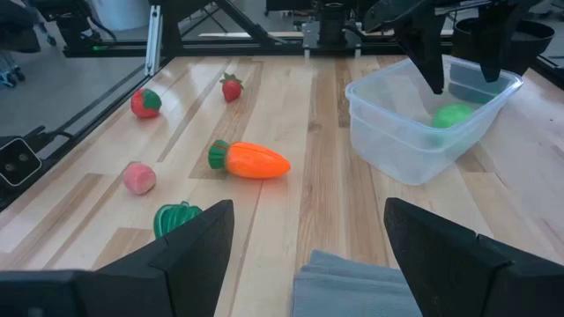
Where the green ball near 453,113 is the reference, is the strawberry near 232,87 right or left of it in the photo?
left
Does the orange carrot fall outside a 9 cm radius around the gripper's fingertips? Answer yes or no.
yes
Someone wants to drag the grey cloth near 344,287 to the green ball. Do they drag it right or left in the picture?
right
